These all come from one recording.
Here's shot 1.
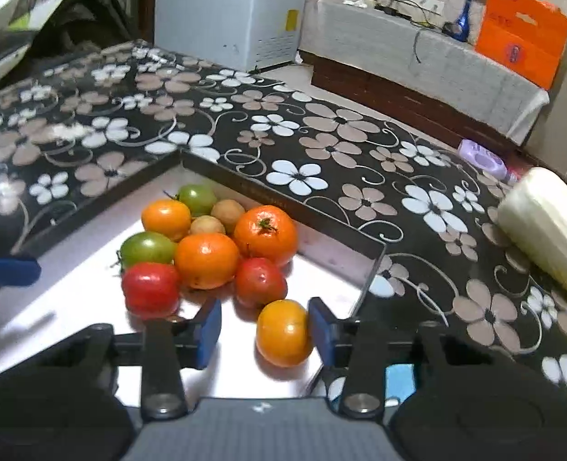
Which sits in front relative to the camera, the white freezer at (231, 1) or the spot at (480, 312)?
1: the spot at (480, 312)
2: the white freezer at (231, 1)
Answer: 1
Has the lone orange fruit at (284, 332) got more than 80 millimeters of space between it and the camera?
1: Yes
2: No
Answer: 1
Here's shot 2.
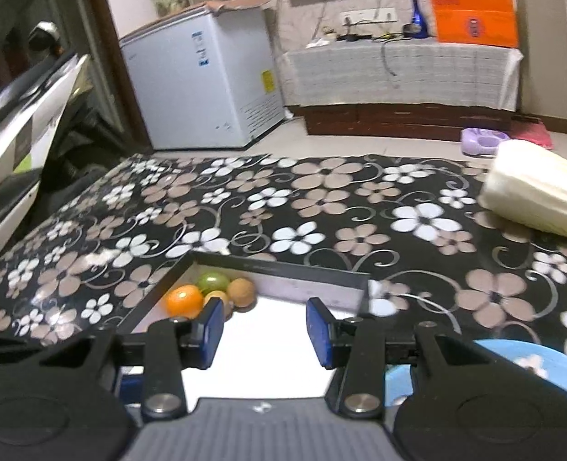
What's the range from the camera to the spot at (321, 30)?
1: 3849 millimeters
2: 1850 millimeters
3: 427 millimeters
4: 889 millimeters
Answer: 2
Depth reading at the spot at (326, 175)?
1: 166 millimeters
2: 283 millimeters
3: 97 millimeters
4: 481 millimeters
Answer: 4
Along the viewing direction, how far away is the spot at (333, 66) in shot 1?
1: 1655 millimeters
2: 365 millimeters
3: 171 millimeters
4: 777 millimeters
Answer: 1
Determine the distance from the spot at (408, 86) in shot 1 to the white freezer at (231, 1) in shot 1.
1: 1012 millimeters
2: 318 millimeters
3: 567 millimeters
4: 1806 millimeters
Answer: 1
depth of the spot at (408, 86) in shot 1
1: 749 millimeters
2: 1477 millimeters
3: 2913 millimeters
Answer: 2
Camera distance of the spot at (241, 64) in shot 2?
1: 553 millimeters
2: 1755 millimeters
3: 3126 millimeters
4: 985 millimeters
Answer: 2
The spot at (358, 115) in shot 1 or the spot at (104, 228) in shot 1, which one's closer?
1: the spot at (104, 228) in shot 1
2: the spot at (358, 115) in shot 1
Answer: 1
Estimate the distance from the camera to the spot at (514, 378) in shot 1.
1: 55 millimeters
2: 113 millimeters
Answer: 1
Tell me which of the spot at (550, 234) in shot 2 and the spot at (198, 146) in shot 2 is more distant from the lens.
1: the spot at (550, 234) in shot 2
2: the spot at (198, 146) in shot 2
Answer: 2
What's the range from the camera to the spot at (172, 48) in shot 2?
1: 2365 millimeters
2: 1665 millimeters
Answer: 2
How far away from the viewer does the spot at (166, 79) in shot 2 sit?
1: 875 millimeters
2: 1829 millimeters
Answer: 2
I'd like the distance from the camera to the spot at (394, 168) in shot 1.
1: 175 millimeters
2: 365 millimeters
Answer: 2
